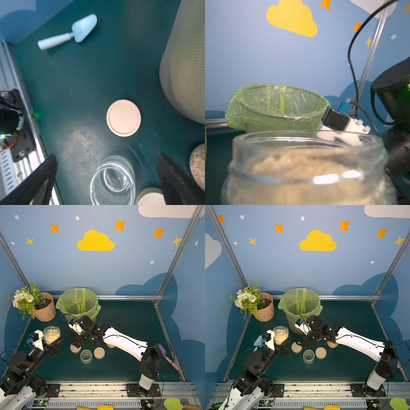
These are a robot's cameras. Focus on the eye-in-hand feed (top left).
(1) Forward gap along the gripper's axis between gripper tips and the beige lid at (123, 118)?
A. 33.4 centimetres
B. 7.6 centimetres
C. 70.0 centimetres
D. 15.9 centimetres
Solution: D
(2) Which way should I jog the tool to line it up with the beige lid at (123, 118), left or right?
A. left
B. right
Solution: B
